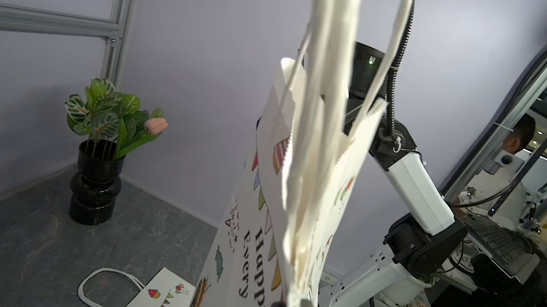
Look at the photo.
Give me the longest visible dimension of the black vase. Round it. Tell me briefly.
19 cm.
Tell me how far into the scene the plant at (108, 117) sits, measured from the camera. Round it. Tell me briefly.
Depth: 59 cm.
